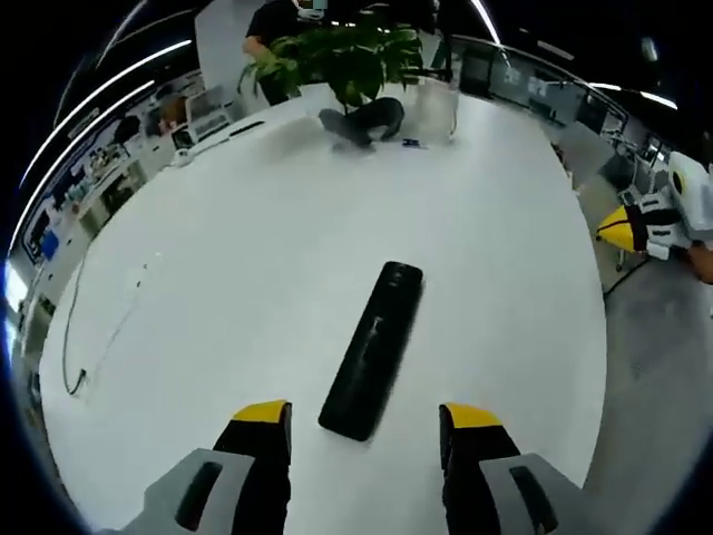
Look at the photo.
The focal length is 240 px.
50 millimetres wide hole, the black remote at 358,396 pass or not yes
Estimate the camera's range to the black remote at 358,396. about 15.5 centimetres
